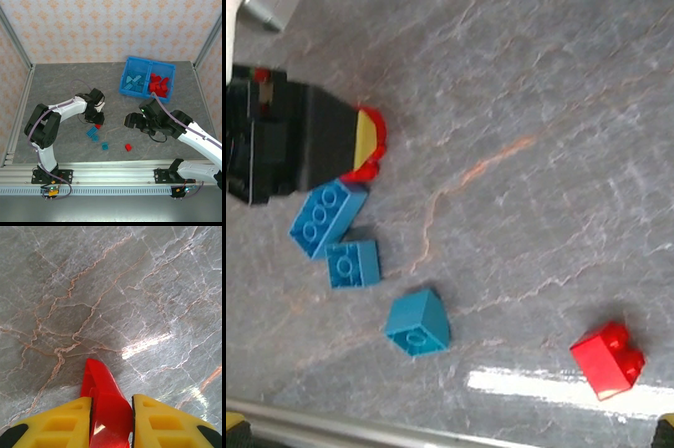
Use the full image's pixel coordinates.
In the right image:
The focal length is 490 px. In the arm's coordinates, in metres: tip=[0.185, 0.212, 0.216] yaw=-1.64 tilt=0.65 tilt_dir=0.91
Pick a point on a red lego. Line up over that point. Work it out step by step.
Red lego: at (607, 358)
Where the gripper would land: (648, 282)
Offset right in the image ~ -0.012 m
Offset up in the image ~ -0.037 m
Image right, in the arm's axes = (cos(yaw), sin(yaw)) = (cos(-1.64), sin(-1.64)) = (-0.069, -0.998)
Image up, in the arm's axes = (-sin(yaw), cos(yaw)) = (0.998, -0.069)
Move = offset right * image right + offset up * image up = -0.012 * (-0.069, -0.998) + (-0.037) * (0.998, -0.069) = (-0.036, 0.015) m
Goal = tip + move = (0.185, 0.212) + (-0.036, 0.015) = (0.149, 0.227) m
Distance to move = sqrt((-0.036)**2 + 0.015**2) = 0.039 m
Lined up to begin with (within 0.02 m)? 0.039 >= 0.02, so no
